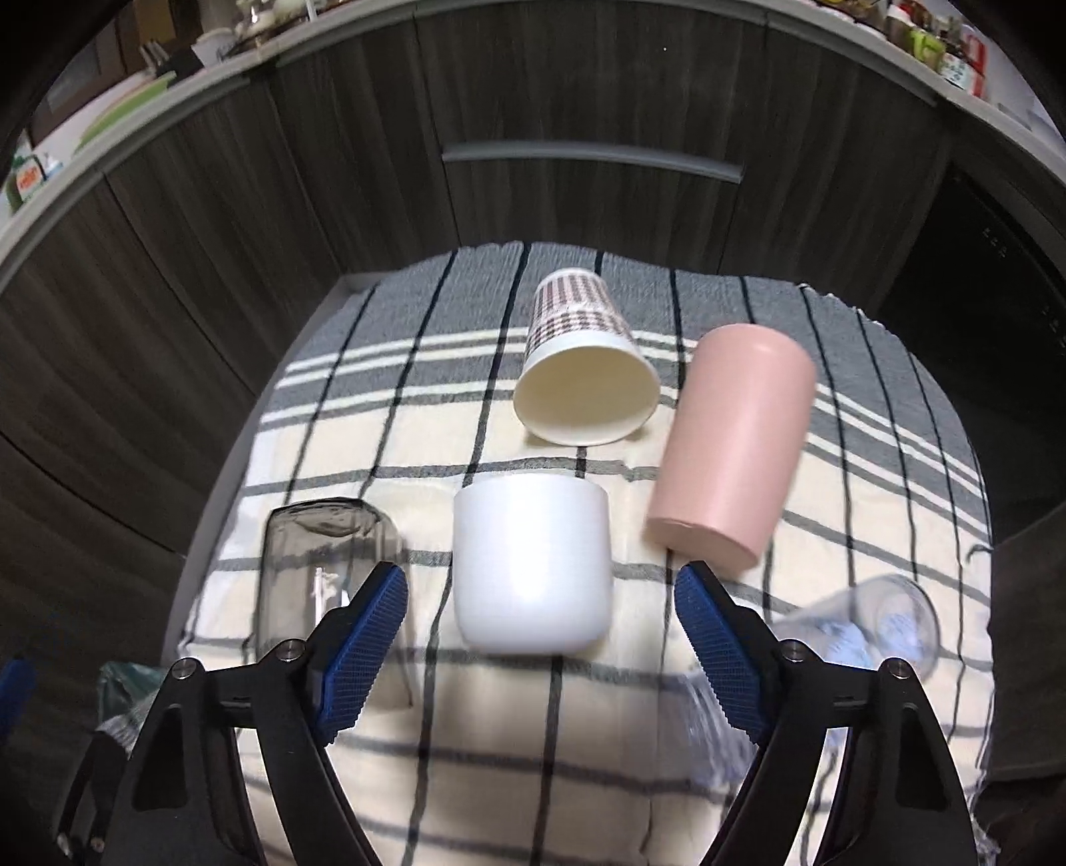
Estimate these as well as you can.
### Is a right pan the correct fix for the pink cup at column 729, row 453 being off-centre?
Yes.

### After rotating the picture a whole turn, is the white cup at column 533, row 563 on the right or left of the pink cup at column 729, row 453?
Left.

